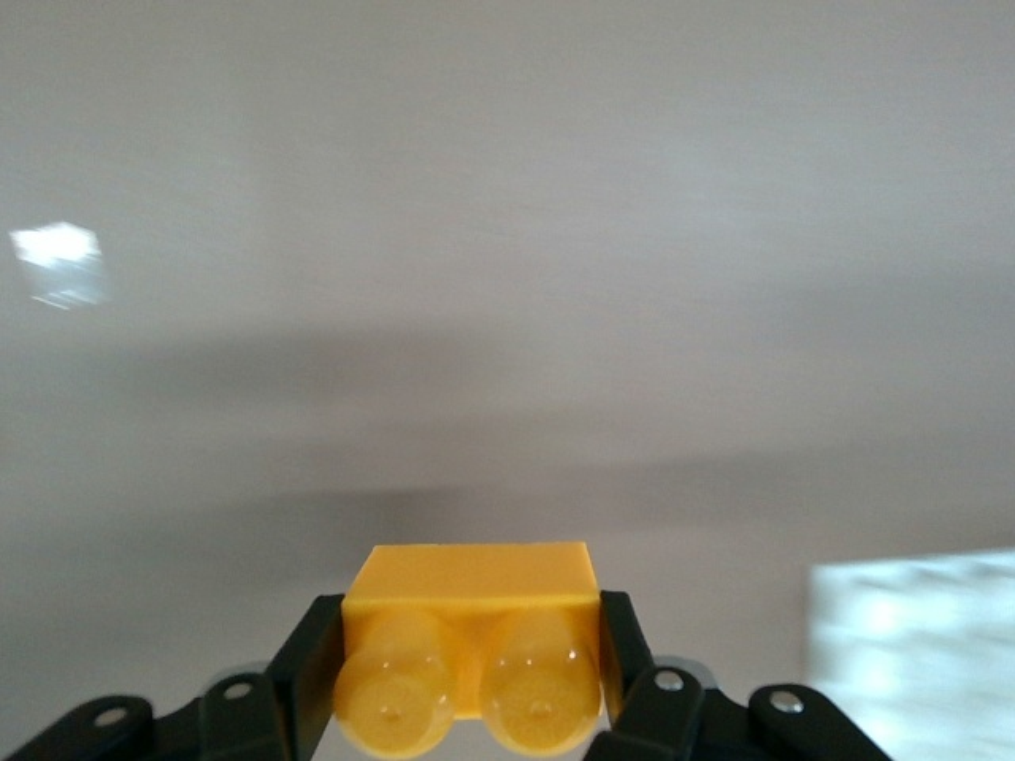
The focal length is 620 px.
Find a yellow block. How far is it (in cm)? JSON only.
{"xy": [460, 630], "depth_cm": 14.3}
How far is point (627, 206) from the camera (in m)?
0.273
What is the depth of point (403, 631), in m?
0.136
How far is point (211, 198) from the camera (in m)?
0.263
